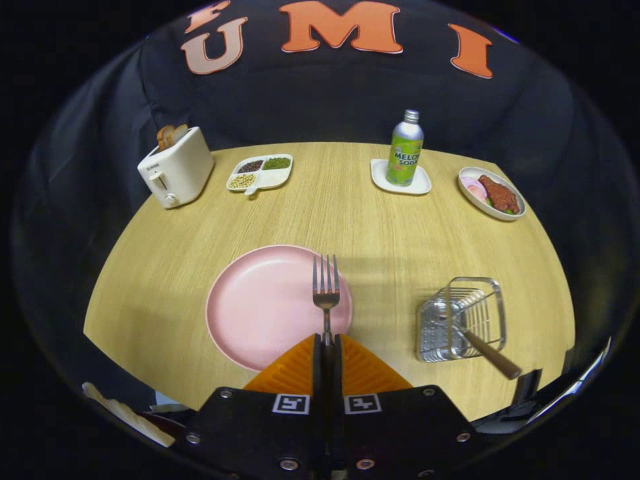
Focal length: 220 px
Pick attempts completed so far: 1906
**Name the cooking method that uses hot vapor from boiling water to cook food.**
Steaming

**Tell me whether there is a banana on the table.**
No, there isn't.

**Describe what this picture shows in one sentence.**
A gripper holds a fork over a wooden table set with a pink plate, a toaster, a drink bottle, a wire basket and some dishes of food.

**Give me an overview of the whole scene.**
A light wooden table stands in front of a dark cloth backdrop decorated with large orange letters. On it are a white toaster with bread, a divided dish, a bottle on a small white plate, a bowl of food, a pink plate and a wire basket with a handled utensil. A gripper with orange fingers reaches in from the near edge, holding a fork.

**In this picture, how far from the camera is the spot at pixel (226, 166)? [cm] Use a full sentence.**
The spot at pixel (226, 166) appears at a camera distance of 58.4 centimeters.

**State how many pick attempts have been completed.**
1906 pick attempts

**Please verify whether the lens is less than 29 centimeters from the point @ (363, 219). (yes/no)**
No.

